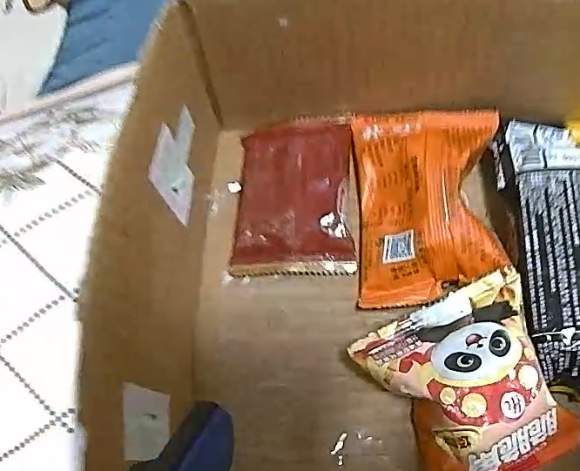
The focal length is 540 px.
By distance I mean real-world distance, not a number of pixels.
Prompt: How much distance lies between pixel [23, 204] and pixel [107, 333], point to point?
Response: 17.5 centimetres

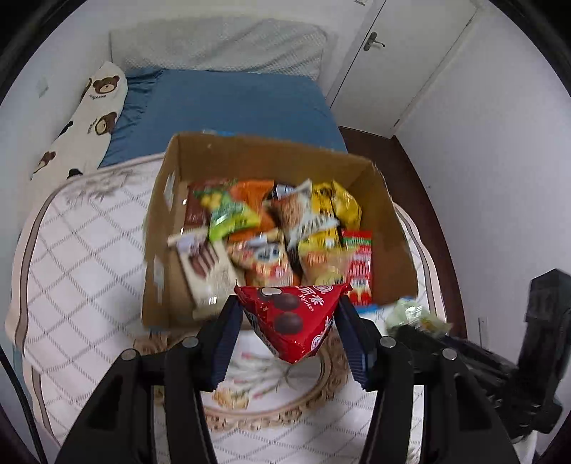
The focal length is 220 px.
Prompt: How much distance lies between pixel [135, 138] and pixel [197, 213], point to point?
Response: 82.9 centimetres

